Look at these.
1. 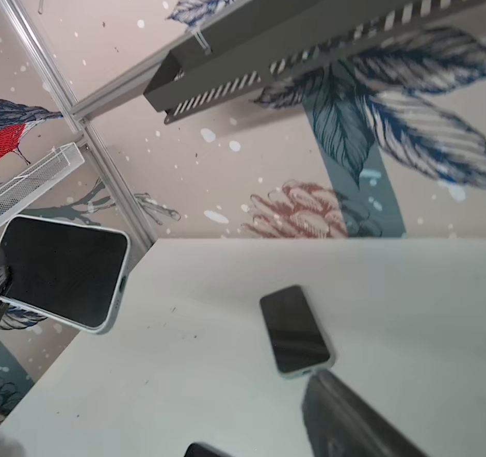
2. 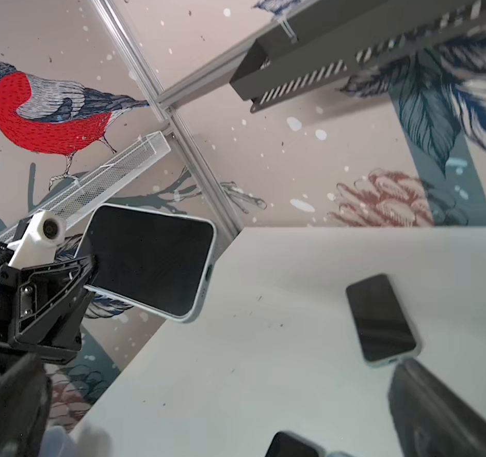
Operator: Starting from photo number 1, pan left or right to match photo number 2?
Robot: left
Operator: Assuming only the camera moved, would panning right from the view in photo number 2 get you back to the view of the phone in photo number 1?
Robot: yes
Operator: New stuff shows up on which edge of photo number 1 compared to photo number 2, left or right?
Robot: right
